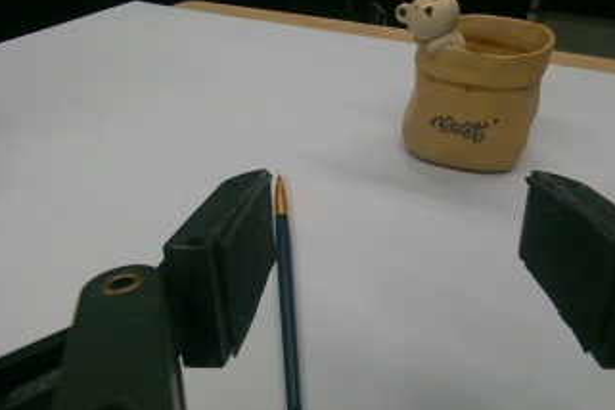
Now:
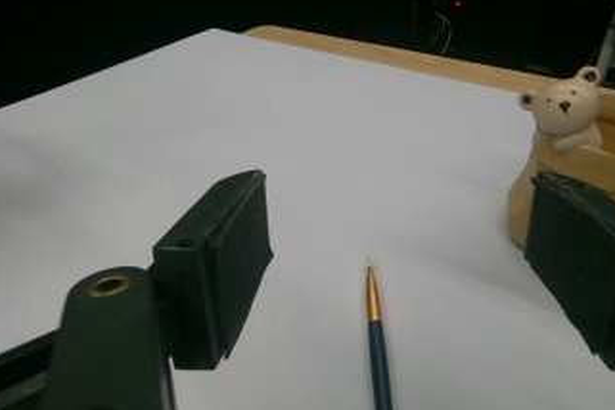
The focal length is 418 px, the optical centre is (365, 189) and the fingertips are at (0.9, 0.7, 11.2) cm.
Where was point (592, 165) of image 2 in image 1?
[457, 63]
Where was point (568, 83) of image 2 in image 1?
out of view
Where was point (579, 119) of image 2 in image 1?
[442, 22]
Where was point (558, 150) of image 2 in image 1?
[430, 54]
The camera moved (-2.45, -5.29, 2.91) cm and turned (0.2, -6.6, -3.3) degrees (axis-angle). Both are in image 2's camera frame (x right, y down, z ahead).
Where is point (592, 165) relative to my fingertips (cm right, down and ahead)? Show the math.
Match in image 1: (457, 63)
Lens distortion: small
With the camera's turn undone = (457, 63) rotated by (-0.2, 6.6, 3.3) degrees = (516, 67)
Disparity in y = 67 - 165 = -98 px
Pixels from centre = 67 - 189 = -122 px
Depth = (focal length × move down - pixels from centre × move ahead) / disparity = (418 × (-5.29) - (-122) × 2.91) / (-98) = (-2211.22 - (-355.02)) / (-98) = -1856.2 / (-98) = 18.9 cm
Right of the camera = (x - centre x) × depth / focal length = (592 - 365) × 18.9 / 418 = 10.3 cm
Down from the camera = (y - centre y) × depth / focal length = (165 - 189) × 18.9 / 418 = -1.1 cm
From the fingertips = (right, down, depth) - fingertips = (10.3, -1.1, 18.9) - (0.9, 0.7, 11.2) = (9.4, -1.8, 7.7) cm
If I closed now, would that point be between the fingertips? no
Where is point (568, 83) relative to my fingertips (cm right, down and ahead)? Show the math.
Match in image 1: out of view, so can't triangulate
Estimated depth ≈ 18.8 cm
Right of the camera = (x - centre x) × depth / focal length = (568 - 365) × 18.8 / 418 = 9.1 cm
Down from the camera = (y - centre y) × depth / focal length = (83 - 189) × 18.8 / 418 = -4.8 cm
From the fingertips = (right, down, depth) - fingertips = (9.1, -4.8, 18.8) - (0.9, 0.7, 11.2) = (8.2, -5.5, 7.6) cm
If I closed now, would that point be between the fingertips? no
